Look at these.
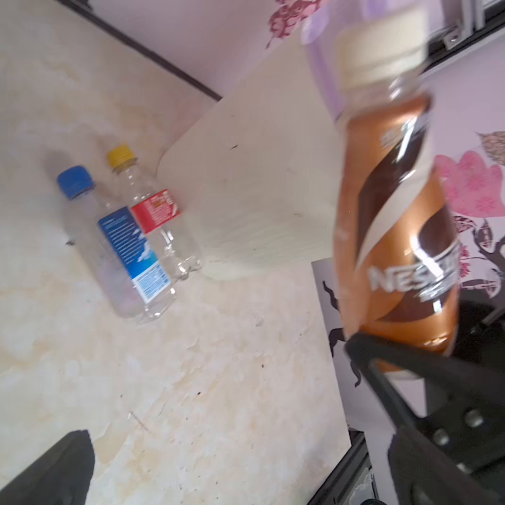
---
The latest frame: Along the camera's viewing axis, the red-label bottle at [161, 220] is 14.1in out.
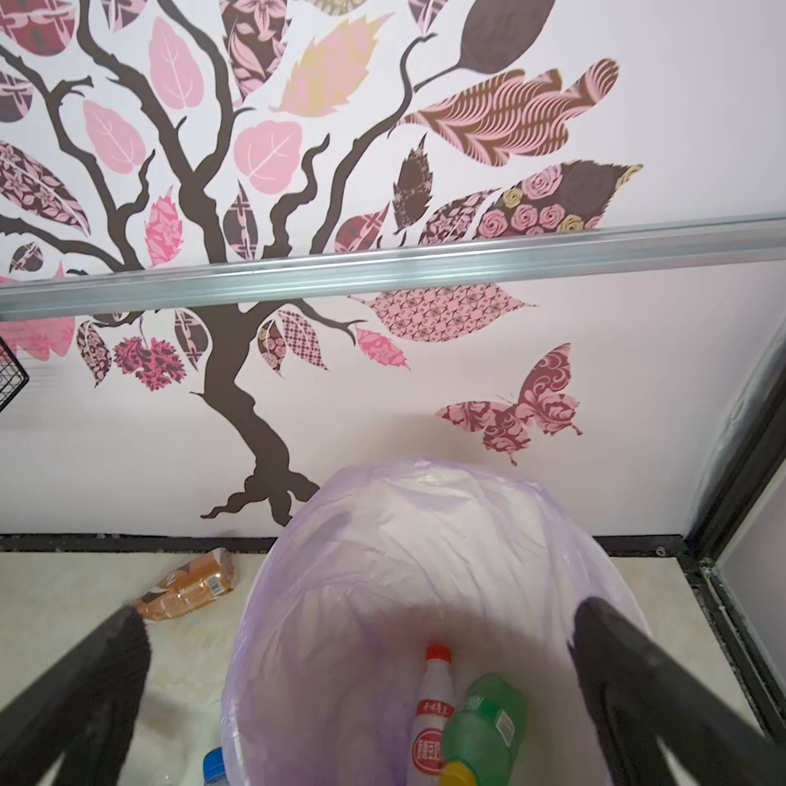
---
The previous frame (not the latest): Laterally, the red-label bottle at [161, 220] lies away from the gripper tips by 3.3in left.
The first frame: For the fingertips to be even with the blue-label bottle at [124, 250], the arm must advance 9.0in.
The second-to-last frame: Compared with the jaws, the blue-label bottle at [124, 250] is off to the left.
